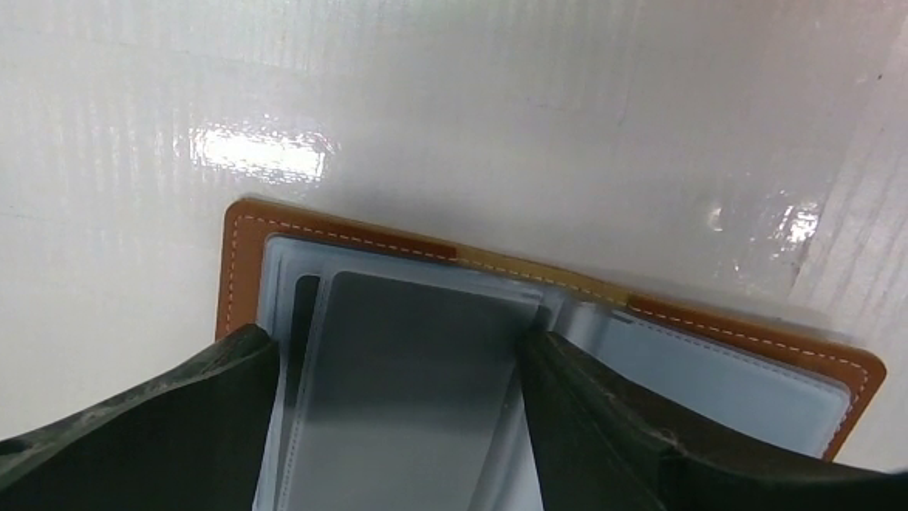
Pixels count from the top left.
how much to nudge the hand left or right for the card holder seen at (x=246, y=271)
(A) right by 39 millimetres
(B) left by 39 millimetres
(B) left by 39 millimetres
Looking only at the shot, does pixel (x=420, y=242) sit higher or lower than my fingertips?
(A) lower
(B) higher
(B) higher
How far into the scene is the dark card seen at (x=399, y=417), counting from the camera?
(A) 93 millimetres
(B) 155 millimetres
(B) 155 millimetres
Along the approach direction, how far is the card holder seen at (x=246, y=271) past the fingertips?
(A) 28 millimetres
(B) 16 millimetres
(B) 16 millimetres
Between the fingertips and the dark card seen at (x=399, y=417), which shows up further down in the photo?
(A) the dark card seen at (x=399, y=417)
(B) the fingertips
(A) the dark card seen at (x=399, y=417)
